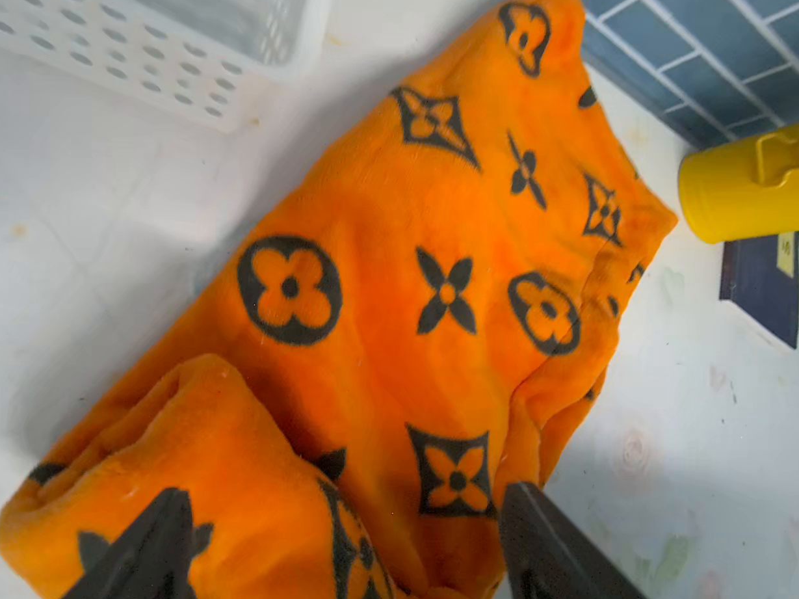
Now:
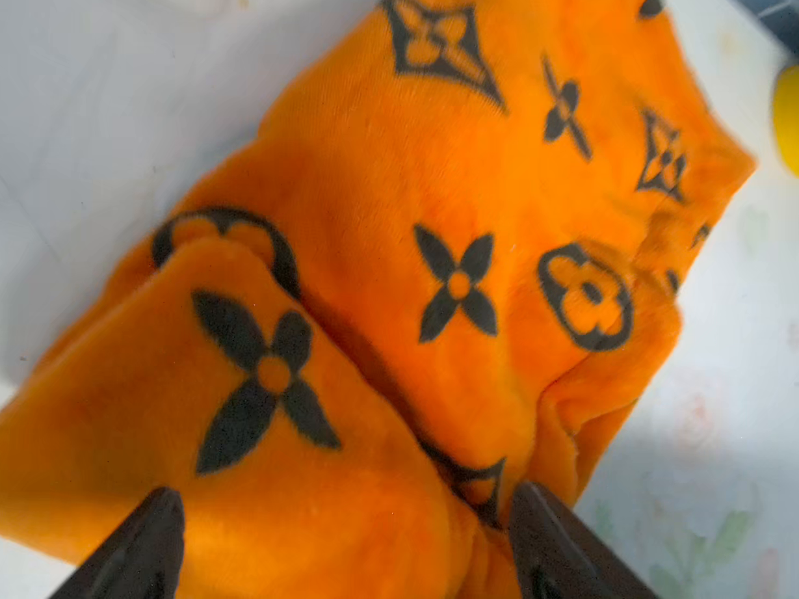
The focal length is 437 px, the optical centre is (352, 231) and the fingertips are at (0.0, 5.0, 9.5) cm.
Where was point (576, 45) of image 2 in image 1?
[533, 125]
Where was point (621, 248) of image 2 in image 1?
[572, 278]
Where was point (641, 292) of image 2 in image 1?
[586, 311]
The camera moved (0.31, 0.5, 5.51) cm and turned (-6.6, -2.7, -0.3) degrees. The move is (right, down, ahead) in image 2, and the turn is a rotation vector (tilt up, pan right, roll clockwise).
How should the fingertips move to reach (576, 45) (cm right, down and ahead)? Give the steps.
In image 1: (533, 125)
Lens distortion: small, but non-square pixels can throw off triangulation
Estimated depth ≈ 23.9 cm
Right of the camera ≈ 12.3 cm
Down from the camera ≈ -9.5 cm
From the fingertips = (right, down, depth) - fingertips = (12.3, -9.5, 23.9) - (0.0, 5.0, 9.5) = (12.3, -14.5, 14.4) cm
Between the fingers? no
